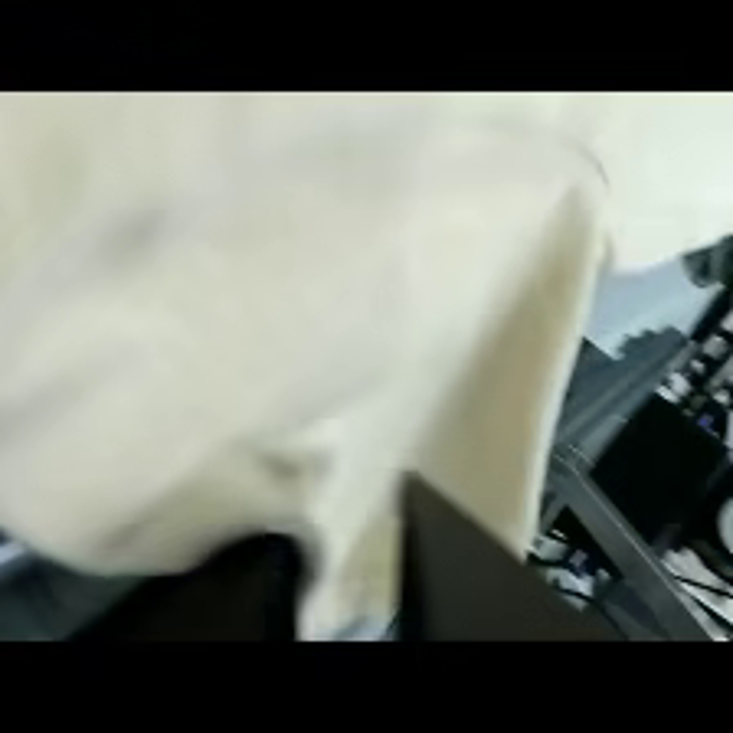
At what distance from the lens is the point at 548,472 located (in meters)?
0.473

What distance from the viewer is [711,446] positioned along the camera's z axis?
0.597 meters

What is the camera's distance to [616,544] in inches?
17.31

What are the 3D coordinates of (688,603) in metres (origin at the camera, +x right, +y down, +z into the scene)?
(0.188, 0.122, 0.425)

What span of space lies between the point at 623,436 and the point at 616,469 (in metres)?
0.026

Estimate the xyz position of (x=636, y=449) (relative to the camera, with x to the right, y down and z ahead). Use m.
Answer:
(0.226, 0.054, 0.602)

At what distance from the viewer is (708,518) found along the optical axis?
1.901ft

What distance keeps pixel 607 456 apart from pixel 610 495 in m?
0.031

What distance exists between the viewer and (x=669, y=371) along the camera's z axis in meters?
0.660

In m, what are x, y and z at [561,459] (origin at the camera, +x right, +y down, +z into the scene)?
(0.132, 0.048, 0.472)

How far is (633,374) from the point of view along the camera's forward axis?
1.961 ft

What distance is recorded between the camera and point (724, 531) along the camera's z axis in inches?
22.42

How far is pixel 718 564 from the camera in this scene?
1.896ft

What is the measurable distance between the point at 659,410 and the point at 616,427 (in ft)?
0.204

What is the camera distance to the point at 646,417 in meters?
0.608
